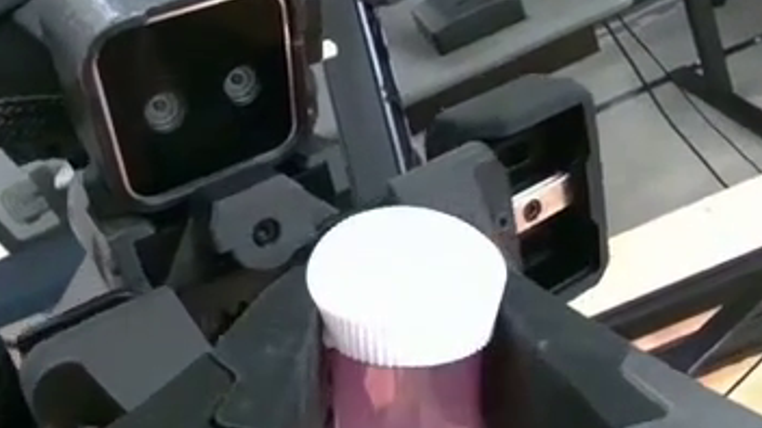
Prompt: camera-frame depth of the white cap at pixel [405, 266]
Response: 9.2 centimeters

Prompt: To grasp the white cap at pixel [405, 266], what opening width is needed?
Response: 2.5 centimeters

